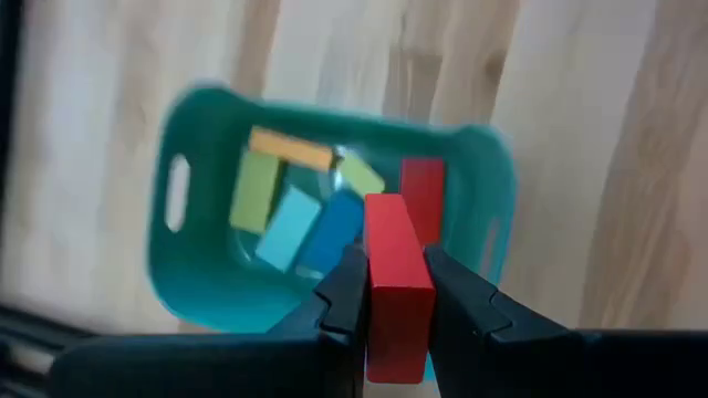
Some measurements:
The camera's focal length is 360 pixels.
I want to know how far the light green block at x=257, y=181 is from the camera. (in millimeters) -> around 272 mm
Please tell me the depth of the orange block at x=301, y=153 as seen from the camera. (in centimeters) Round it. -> around 25 cm
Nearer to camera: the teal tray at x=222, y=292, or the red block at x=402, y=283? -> the red block
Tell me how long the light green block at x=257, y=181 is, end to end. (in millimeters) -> around 61 mm
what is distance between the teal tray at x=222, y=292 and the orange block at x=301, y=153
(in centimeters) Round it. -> around 12 cm
